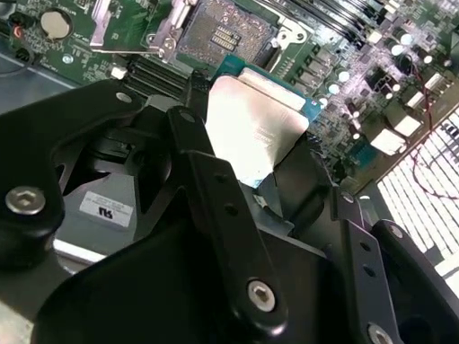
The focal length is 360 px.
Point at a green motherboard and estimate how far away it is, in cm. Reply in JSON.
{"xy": [326, 10], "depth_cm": 24.9}
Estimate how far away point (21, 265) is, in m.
0.061
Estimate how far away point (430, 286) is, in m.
0.091
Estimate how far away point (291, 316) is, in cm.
6.9
